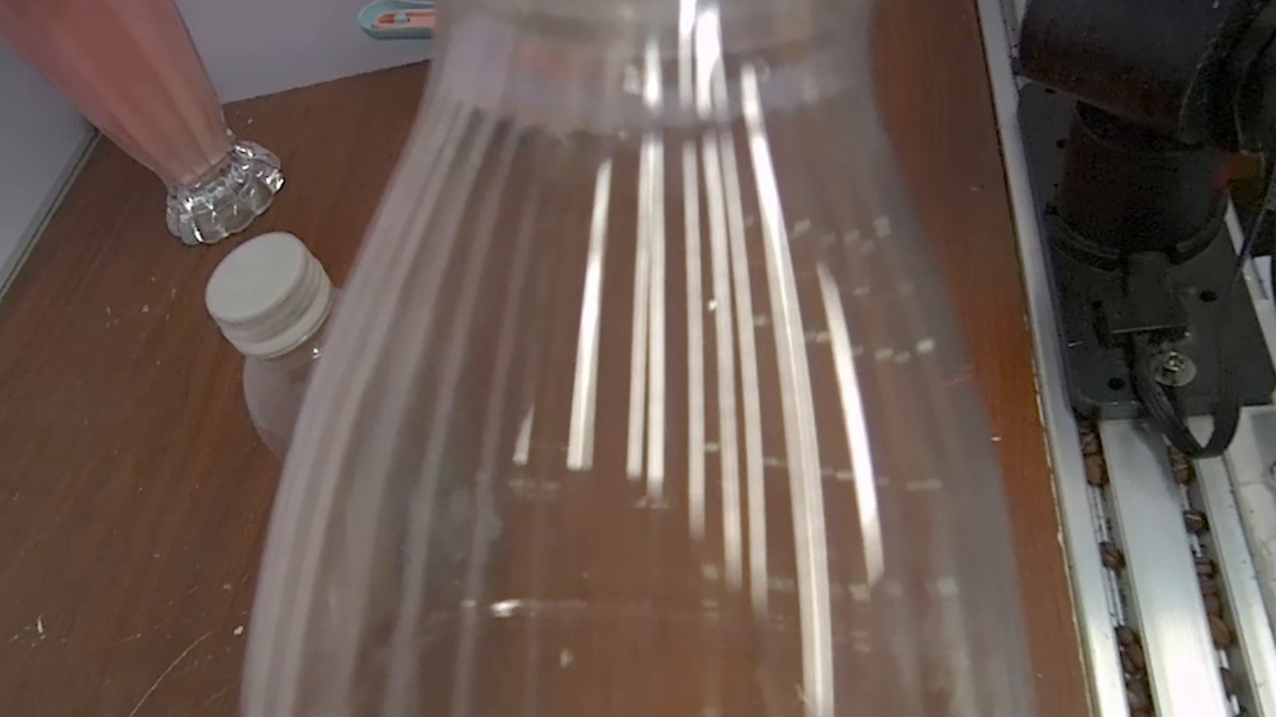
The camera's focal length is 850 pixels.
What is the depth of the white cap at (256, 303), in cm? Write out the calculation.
True size ≈ 3.9 cm
Edges: (220, 328), (318, 262)
Size in the image = √((318 − 220)² + (328 − 262)²) = 118 px
Depth = focal length × true size / size in the image = 850 × 3.9 / 118 = 28.1 cm
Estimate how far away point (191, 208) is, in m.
0.60
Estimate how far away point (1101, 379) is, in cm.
35.4
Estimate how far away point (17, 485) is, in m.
0.54
